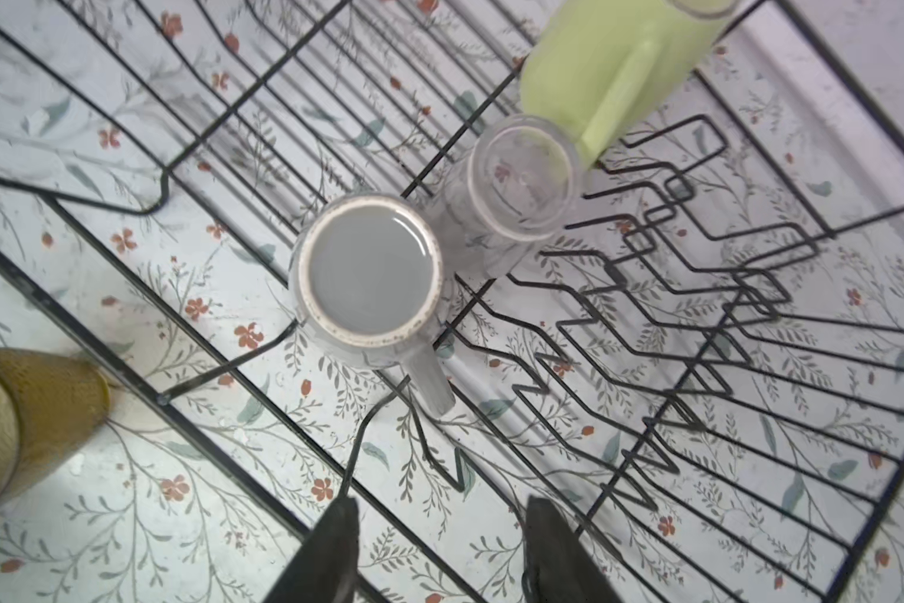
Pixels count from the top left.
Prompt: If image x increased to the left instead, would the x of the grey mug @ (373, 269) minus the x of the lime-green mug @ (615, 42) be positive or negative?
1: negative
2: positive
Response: 2

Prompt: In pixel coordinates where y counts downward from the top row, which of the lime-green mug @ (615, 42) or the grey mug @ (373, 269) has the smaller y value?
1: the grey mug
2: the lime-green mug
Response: 2

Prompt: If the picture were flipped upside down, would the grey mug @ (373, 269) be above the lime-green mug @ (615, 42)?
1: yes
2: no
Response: 1

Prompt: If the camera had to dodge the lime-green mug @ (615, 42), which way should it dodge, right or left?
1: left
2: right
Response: 1

